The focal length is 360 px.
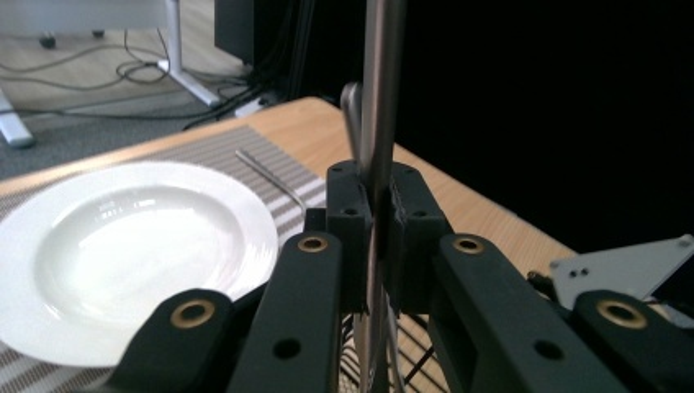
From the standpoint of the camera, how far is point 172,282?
0.296m

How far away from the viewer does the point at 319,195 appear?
43.6 cm

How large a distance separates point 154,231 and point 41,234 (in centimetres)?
8.0

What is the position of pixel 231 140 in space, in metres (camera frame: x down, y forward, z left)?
(-0.077, 0.484, 0.158)

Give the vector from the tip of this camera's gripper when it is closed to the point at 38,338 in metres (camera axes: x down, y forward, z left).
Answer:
(0.092, 0.111, 0.196)

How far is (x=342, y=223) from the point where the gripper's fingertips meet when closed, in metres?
0.030

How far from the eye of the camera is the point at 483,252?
2.84 inches

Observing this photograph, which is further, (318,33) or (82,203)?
(318,33)

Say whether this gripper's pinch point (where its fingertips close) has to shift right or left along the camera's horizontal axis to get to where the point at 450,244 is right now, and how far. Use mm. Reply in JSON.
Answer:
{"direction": "right", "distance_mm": 17}

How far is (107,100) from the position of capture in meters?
1.600

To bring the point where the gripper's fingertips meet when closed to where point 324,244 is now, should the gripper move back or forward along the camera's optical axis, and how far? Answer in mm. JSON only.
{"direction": "back", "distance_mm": 33}

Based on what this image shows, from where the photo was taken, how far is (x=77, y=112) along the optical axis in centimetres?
149.0

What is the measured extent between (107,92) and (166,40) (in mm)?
743

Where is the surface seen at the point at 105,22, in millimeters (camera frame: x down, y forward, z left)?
(-770, 1553, 1065)

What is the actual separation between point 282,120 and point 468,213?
311mm

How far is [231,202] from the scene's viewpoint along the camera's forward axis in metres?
0.351

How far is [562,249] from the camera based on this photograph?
1.526 ft

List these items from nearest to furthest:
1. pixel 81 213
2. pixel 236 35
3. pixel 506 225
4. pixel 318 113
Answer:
1. pixel 81 213
2. pixel 506 225
3. pixel 318 113
4. pixel 236 35

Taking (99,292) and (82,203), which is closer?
(99,292)

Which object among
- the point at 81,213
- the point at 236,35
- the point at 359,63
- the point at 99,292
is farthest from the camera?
the point at 236,35

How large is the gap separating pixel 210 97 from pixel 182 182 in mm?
1613

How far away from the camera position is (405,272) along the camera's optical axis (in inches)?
3.27

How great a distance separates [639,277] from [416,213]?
8.72 inches

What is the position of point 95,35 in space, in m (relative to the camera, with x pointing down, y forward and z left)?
(-0.947, 2.066, 1.474)

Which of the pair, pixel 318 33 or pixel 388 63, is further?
pixel 318 33

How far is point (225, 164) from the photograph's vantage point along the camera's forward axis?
440 millimetres

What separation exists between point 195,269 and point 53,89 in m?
1.817
